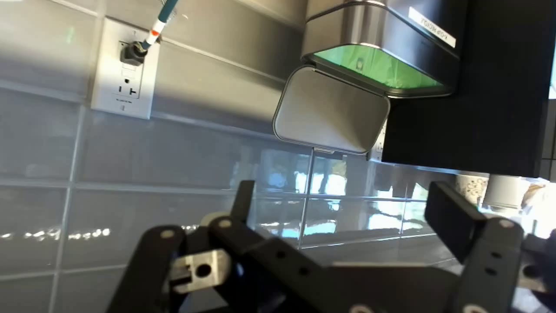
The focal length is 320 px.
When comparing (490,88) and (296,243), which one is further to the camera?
(296,243)

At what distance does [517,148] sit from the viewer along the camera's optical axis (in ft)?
1.41

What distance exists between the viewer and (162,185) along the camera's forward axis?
467 millimetres

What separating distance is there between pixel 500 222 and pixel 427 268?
0.142ft

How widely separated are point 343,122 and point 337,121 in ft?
0.05

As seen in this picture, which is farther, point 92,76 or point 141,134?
point 141,134

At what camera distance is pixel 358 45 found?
1.190ft

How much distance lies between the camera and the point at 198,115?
19.14 inches

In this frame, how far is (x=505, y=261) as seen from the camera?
0.09m

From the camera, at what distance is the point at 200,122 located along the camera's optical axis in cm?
49.0

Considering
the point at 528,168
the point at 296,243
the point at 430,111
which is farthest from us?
the point at 296,243

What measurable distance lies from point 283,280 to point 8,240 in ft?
1.40

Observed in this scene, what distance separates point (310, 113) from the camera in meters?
0.48

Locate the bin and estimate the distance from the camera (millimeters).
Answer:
[382,30], 362 millimeters

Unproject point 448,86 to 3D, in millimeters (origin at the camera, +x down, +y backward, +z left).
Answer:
(-104, -463, -243)

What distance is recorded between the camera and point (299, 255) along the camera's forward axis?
9.1cm

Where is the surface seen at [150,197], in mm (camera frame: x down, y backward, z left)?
(56, -459, 187)

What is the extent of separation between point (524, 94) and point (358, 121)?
0.749ft
